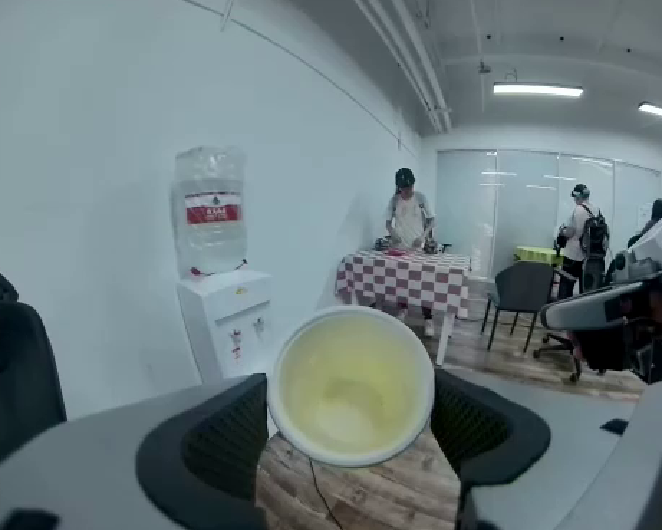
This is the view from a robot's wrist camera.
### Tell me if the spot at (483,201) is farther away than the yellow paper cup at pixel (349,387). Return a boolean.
true

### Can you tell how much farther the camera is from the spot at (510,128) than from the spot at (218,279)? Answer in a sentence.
The range offset of the spot at (510,128) beyond the spot at (218,279) is 1.66 m.

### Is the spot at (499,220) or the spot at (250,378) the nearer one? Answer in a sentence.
For the spot at (499,220) versus the spot at (250,378), closer to the camera is the spot at (250,378).

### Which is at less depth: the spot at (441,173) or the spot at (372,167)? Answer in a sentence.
Of the spot at (441,173) and the spot at (372,167), the lower depth value goes to the spot at (372,167).

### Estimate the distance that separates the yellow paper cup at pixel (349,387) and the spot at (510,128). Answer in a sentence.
The 3D distance between the yellow paper cup at pixel (349,387) and the spot at (510,128) comes to 4.18 m.

